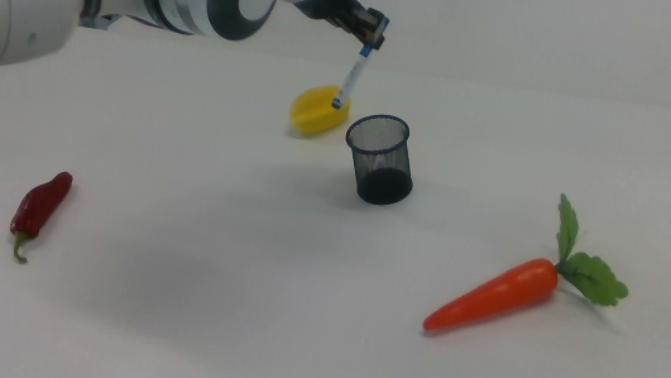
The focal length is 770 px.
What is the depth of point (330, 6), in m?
0.920
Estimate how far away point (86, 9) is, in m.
0.771
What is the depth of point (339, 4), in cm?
92.5
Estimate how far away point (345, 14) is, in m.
0.947
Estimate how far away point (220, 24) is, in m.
0.777
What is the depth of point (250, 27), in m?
0.799
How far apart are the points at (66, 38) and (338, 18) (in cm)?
39.4
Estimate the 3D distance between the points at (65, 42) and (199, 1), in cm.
16.1
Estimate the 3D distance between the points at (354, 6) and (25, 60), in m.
0.427
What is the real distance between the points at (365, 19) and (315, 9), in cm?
6.7
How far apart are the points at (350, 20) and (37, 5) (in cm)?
44.4
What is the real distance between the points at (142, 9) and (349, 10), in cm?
25.0
